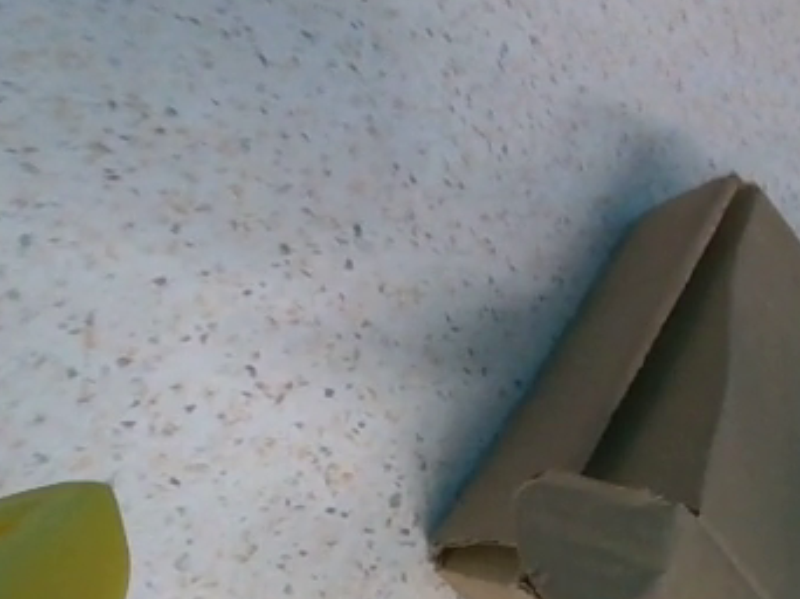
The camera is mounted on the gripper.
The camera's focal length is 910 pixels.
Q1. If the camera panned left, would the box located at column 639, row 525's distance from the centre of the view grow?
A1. yes

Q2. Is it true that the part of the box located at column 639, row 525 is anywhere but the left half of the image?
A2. yes

